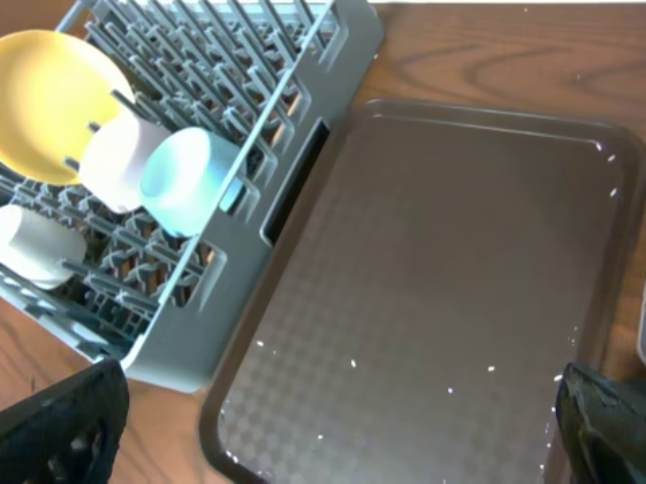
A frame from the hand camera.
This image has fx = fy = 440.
What's the range from the camera to the point at (540, 383), in centimeters?
Answer: around 32.3 cm
Please report the distance between the lens and the point at (249, 445). [centimeters]
Answer: around 39.2 cm
How far does the point at (634, 38) lie from the point of view of this shot, in centimeters?
Answer: around 40.6 cm
please estimate depth for the point at (88, 352)
[centimeters]
Answer: around 38.6 cm
How far away from the viewer does the point at (490, 265) sit, in centimeters?
Answer: around 37.2 cm
If I'm looking through this camera, how far away is the point at (463, 342), in centimeters?
Answer: around 35.6 cm
